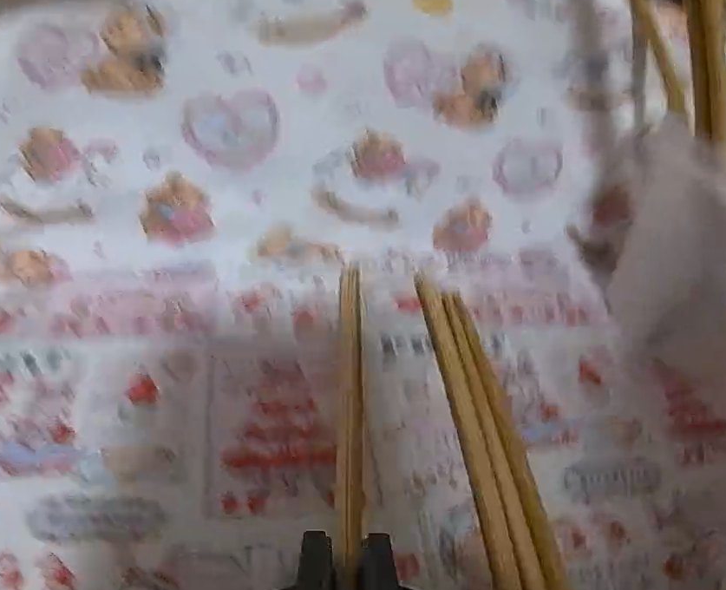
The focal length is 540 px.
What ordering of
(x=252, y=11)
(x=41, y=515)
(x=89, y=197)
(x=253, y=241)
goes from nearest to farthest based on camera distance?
(x=41, y=515)
(x=252, y=11)
(x=89, y=197)
(x=253, y=241)

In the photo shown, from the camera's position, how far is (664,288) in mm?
213

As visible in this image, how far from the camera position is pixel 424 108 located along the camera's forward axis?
0.684 feet

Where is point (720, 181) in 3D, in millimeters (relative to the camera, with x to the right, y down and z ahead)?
(135, -51, 169)

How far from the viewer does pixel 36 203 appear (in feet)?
0.618

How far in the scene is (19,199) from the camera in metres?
0.184

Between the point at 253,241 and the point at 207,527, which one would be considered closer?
the point at 207,527

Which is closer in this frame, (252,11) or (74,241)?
(252,11)

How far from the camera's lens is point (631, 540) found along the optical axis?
152mm

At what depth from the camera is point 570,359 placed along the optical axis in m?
0.216

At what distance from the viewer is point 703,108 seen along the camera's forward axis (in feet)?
0.541

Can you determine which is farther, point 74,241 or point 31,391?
point 74,241

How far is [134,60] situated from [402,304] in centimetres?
14.6

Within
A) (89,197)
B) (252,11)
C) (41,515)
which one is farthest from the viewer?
(89,197)

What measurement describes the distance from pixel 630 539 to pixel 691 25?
0.593ft

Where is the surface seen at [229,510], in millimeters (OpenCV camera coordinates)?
(-40, 63, 145)

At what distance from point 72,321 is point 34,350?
0.068ft

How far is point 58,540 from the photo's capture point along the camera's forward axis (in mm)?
127

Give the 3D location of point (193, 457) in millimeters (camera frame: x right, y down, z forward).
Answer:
(-54, 50, 157)

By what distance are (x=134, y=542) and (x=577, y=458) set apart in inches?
6.01

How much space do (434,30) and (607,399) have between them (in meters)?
0.161

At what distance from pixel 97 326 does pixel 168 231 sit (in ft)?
0.166

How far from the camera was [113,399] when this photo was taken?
0.559ft
